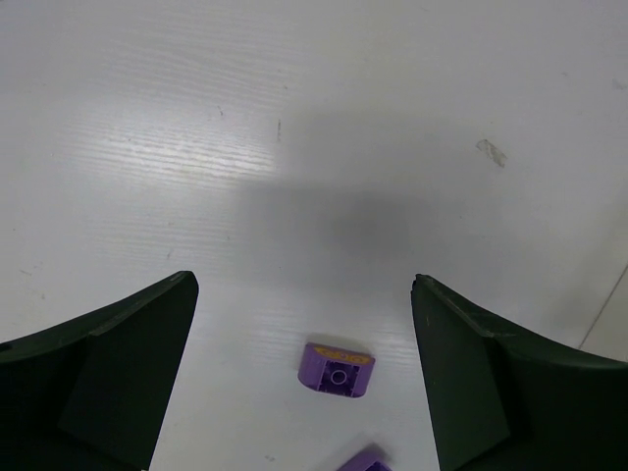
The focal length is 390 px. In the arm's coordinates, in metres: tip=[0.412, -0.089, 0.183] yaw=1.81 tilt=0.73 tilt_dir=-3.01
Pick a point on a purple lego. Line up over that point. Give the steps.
Purple lego: pixel (337, 370)
Spot straight below the gripper: (288, 226)
Error right in the picture ≈ 0.039 m
Error up in the picture ≈ -0.119 m
Picture right, in the arm's axes = (cos(yaw), sin(yaw)) = (cos(1.81), sin(1.81)) = (-0.237, 0.972)
Picture up, in the arm's axes = (-sin(yaw), cos(yaw)) = (-0.972, -0.237)
Move = error right × picture right + error up × picture up = 0.039 × (-0.237, 0.972) + (-0.119) × (-0.972, -0.237) = (0.106, 0.066) m
New position = tip + move = (0.412, -0.089) + (0.106, 0.066) = (0.518, -0.023) m
Distance to move = √(0.106² + 0.066²) = 0.125 m
Already lined up (within 0.02 m)? 0.125 ≥ 0.02, so no
